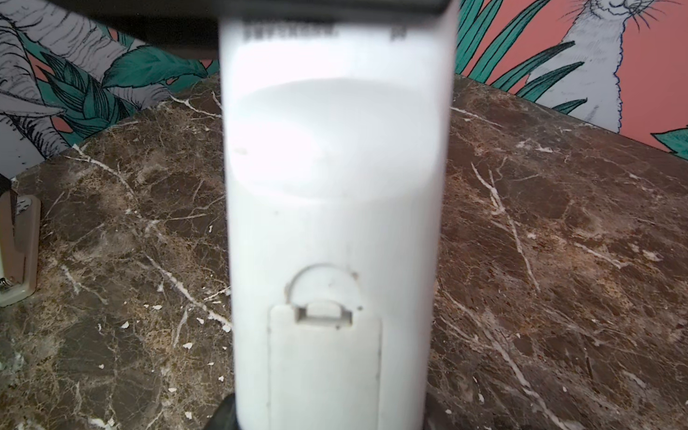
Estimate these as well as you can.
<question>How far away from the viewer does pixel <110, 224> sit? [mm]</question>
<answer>About 360 mm.</answer>
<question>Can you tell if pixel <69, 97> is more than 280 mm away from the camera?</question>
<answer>Yep.</answer>
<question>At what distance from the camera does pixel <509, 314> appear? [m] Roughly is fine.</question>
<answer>About 0.29 m.</answer>
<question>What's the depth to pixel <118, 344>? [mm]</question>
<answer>About 274 mm.</answer>
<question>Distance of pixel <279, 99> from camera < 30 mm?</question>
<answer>Nope.</answer>
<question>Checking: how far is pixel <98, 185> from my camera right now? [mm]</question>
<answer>About 399 mm.</answer>
